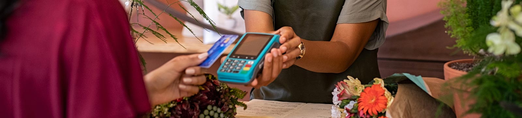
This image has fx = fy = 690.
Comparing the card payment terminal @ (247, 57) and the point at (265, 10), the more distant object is the point at (265, 10).
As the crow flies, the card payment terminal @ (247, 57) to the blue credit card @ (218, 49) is 0.06 m.
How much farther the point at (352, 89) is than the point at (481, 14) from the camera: 0.23 m.
